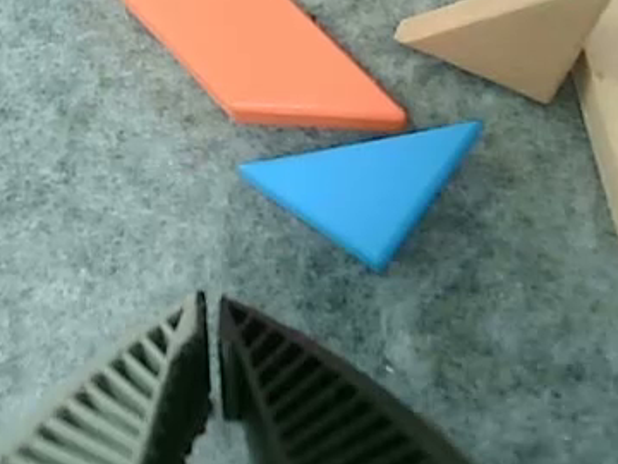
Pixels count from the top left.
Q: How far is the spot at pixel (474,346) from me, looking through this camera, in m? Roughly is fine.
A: 0.15 m
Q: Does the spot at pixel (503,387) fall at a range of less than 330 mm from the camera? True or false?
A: true
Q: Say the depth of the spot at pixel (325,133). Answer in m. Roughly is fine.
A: 0.16 m
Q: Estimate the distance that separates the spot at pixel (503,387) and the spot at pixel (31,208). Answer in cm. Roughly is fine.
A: 10 cm
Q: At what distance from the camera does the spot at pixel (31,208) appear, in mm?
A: 161 mm
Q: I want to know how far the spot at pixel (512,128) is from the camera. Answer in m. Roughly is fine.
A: 0.16 m
